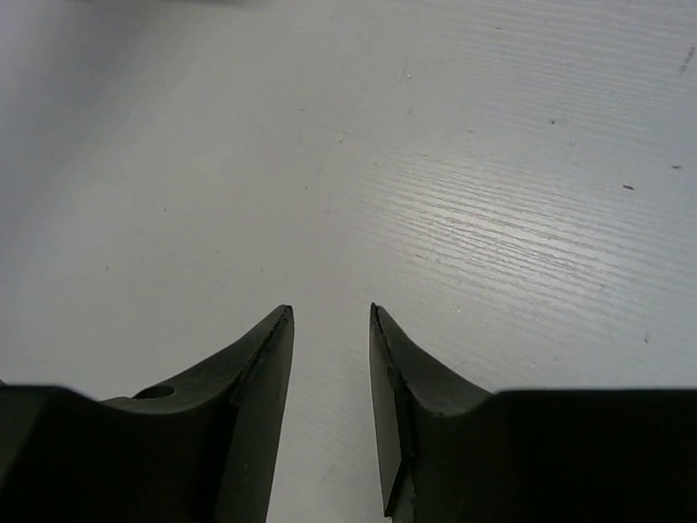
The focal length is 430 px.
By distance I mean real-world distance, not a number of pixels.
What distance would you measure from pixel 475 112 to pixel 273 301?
0.554 feet

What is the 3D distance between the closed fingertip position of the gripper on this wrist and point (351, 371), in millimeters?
111

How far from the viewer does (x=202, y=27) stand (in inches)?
13.61

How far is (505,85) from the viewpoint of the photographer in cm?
24.2

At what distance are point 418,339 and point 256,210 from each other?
0.14 metres

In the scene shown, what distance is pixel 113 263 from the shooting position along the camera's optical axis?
1.127ft

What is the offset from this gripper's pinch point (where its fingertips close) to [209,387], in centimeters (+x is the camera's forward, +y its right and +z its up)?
(-7.1, -1.9, -0.5)

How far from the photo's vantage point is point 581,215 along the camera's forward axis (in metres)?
0.22

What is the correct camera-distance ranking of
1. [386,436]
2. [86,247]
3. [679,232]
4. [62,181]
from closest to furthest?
[386,436] → [679,232] → [86,247] → [62,181]

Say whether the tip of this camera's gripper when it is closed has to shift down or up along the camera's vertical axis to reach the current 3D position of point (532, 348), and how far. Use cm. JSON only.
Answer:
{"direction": "down", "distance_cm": 2.4}

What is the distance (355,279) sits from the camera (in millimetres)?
259

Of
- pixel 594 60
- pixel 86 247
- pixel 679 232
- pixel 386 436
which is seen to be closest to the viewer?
pixel 386 436

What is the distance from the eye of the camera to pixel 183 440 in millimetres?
52

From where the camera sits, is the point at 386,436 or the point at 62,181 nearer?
the point at 386,436

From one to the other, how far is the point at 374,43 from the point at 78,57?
309 mm

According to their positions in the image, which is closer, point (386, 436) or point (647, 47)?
point (386, 436)

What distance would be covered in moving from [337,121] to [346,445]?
20.2 centimetres

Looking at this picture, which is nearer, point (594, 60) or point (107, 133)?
point (594, 60)

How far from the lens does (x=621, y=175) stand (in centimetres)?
21.2

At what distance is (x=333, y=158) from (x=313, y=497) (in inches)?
8.19

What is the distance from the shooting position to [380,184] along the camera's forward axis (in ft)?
0.86

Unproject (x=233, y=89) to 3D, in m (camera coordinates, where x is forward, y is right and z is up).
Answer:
(0.322, -0.087, 0.135)

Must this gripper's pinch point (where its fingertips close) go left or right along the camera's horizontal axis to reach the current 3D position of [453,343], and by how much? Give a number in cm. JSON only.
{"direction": "right", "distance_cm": 6.3}

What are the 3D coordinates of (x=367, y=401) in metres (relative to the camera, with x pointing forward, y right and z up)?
(0.245, 0.011, -0.077)

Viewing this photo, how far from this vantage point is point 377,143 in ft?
0.88

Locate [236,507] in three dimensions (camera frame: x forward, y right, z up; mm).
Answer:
(80, -21, -45)

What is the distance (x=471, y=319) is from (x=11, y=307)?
408 millimetres
